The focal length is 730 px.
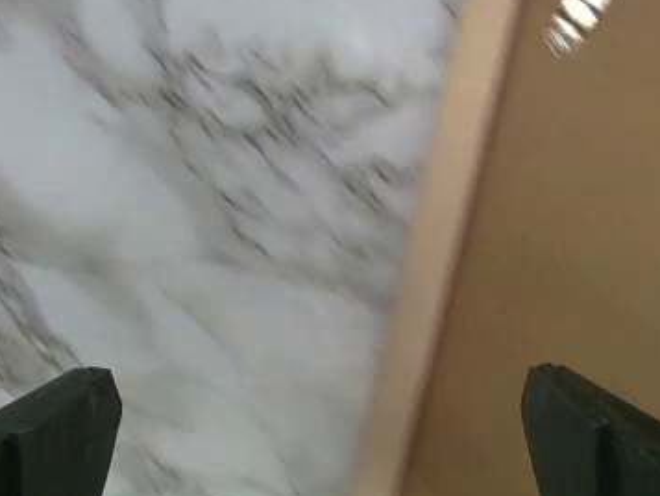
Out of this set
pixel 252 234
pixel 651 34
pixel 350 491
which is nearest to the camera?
pixel 651 34

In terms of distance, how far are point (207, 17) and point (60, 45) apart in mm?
61

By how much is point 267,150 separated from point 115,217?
65 millimetres

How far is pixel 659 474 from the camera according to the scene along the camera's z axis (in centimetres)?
8.5

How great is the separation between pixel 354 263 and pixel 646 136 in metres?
0.100

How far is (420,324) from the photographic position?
0.222 m

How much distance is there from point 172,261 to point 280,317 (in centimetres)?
4.6

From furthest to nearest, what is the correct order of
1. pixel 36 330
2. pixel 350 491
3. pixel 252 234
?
pixel 36 330, pixel 252 234, pixel 350 491

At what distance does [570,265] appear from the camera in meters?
0.218

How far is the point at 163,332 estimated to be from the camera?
0.269 meters

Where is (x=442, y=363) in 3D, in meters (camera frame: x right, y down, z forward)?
(0.036, 0.037, 0.230)

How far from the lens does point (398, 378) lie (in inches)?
8.86

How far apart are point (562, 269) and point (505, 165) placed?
36 mm

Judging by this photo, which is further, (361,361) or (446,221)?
(361,361)

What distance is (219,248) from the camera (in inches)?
10.32

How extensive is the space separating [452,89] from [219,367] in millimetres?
127

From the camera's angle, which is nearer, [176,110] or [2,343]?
[176,110]

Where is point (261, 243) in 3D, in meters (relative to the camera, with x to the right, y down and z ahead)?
(-0.024, -0.001, 0.257)

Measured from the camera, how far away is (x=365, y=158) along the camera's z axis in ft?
0.806

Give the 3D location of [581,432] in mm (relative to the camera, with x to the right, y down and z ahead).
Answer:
(40, 29, 113)

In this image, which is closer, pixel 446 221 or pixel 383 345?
pixel 446 221

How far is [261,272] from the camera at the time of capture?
258 mm

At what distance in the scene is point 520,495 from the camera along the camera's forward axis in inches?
8.86
